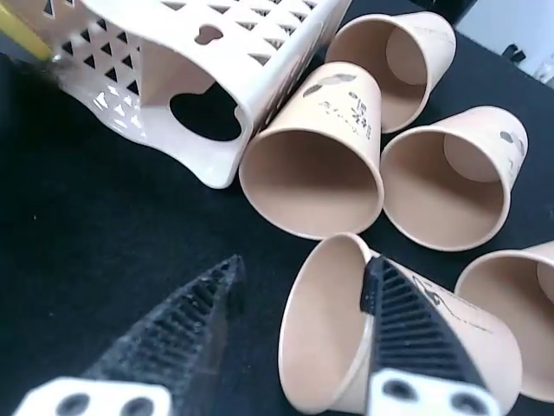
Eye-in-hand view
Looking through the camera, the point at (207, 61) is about 16.8 cm away.
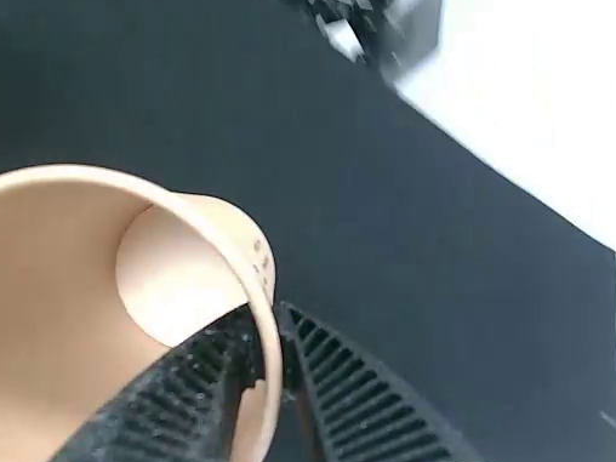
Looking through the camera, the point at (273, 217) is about 36.8 cm away.
